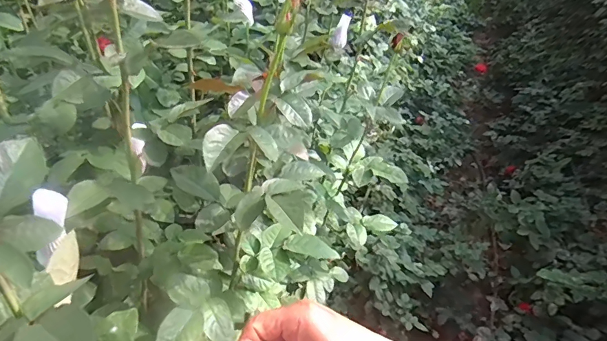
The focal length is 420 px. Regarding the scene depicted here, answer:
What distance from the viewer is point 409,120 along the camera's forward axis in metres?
2.42

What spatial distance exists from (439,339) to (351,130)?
1344 mm

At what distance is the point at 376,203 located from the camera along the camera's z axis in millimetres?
1705

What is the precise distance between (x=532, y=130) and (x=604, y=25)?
1.920 feet

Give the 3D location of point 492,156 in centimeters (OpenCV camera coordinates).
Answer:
(113.6, -8.6, 256.1)

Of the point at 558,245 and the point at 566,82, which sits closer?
the point at 558,245

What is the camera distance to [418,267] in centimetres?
136.1

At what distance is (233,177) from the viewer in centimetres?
45.4

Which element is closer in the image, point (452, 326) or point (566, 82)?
point (452, 326)

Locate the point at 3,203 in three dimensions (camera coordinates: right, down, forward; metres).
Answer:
(-0.150, 0.017, 0.201)

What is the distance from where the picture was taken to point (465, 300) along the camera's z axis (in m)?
1.66

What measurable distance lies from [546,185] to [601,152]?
0.29 m

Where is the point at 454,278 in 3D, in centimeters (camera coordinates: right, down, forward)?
(58.1, 41.8, 163.9)

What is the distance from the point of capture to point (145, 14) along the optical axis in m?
0.34

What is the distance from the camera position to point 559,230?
1604mm

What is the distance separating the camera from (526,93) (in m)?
2.45

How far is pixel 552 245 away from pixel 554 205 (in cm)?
21.0

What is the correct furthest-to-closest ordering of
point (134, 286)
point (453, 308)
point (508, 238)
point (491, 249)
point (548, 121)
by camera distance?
point (548, 121) > point (491, 249) > point (453, 308) > point (508, 238) > point (134, 286)

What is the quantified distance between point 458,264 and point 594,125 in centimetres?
111.2

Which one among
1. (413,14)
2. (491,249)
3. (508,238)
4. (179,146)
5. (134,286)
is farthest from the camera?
(491,249)

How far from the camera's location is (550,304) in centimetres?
132.6

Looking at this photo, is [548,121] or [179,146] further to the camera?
[548,121]

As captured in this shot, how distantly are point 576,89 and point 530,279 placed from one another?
1.44 metres
